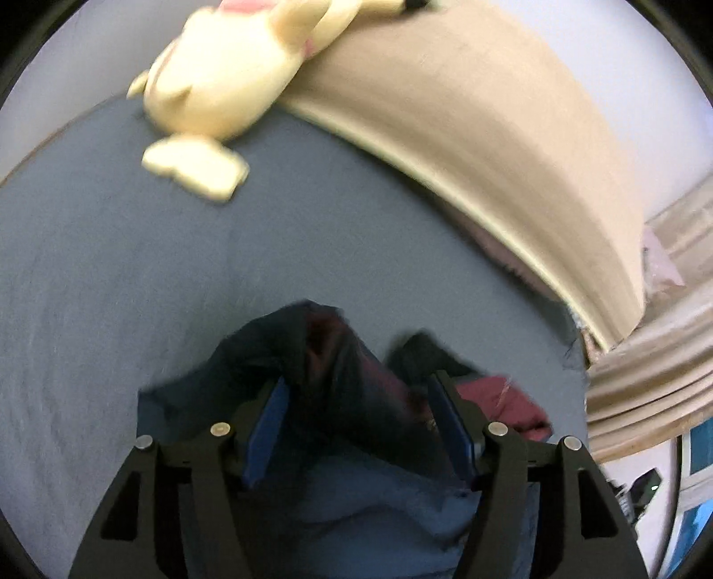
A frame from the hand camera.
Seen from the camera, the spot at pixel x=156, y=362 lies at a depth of 15.8 cm.
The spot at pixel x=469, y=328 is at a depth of 37.8 cm.
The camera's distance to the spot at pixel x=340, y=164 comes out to 36.1 cm.
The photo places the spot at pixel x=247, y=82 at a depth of 17.9 cm.
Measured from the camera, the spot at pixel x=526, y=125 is 28.5 cm away.
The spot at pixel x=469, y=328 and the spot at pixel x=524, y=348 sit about 19.9 cm from each other.
